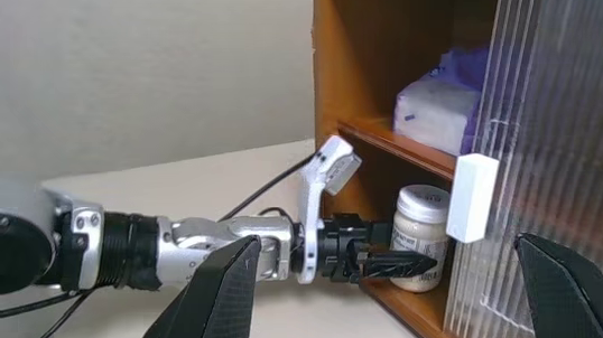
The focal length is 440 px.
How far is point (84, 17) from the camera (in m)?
0.86
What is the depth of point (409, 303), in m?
0.39
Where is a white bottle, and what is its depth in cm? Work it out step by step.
Pixel: (421, 205)
Opposite edges: (393, 237), (447, 239)
Span in the image = √((447 - 393)² + (239 - 237)²) = 54 px
Actual span ≈ 4.8 cm
Depth = focal length · actual span / span in the image = 440 · 4.8 / 54 = 39.1 cm
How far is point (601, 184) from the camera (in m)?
0.23
